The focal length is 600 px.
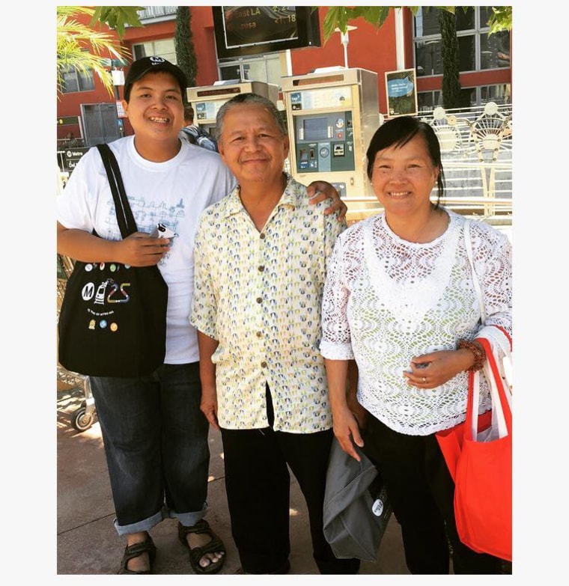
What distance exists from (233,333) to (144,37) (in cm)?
2265

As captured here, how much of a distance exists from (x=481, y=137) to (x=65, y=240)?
27.3ft

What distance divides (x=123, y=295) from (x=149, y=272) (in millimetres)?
153

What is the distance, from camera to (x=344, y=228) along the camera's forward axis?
2.47m

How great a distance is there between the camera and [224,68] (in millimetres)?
21406

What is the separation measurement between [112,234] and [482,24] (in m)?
20.9

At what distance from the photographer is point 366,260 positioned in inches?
87.7

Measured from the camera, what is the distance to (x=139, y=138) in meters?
2.67

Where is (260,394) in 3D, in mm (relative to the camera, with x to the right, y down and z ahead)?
(-101, 424, 2492)

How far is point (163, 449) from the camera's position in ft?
10.1

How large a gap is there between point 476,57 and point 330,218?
19.6m

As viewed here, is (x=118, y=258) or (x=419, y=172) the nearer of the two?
(x=419, y=172)

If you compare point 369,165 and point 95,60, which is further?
point 95,60

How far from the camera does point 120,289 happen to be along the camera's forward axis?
2.59m

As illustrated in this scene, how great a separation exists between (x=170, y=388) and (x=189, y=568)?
0.98 meters

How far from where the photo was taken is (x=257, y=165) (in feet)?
7.73

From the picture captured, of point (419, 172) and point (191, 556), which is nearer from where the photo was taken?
point (419, 172)

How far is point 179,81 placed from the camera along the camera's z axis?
268cm

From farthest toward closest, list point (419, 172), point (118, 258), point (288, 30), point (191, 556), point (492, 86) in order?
1. point (492, 86)
2. point (288, 30)
3. point (191, 556)
4. point (118, 258)
5. point (419, 172)

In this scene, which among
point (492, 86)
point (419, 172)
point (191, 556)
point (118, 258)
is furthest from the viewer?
point (492, 86)

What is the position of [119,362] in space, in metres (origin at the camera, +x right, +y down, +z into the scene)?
(-0.72, 0.30, 2.62)

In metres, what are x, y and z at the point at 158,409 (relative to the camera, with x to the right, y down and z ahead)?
(-0.63, 0.58, 2.97)

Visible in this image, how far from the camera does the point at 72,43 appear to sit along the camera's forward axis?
27.2 feet
